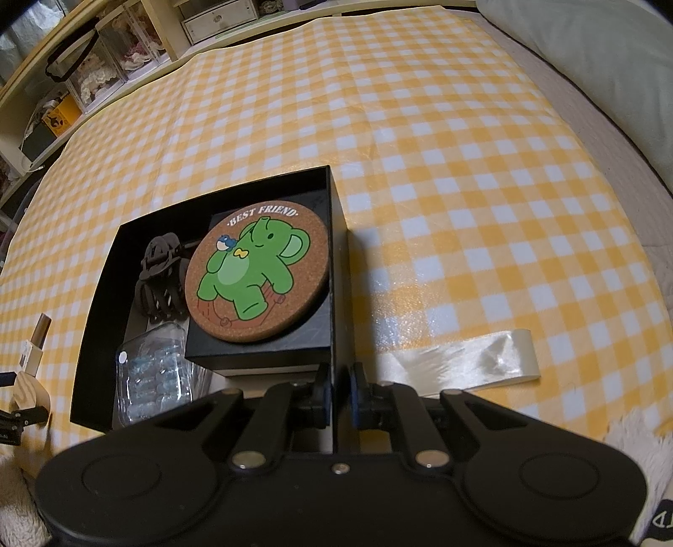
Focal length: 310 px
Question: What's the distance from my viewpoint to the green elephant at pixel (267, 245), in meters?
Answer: I'd say 0.183 meters.

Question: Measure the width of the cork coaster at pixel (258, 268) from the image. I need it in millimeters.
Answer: I'd say 96 millimeters.

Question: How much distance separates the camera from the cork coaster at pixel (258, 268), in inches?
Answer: It's roughly 6.9 inches from the lens.

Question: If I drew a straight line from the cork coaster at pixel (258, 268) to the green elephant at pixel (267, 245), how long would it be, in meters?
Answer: They're about 0.016 meters apart.

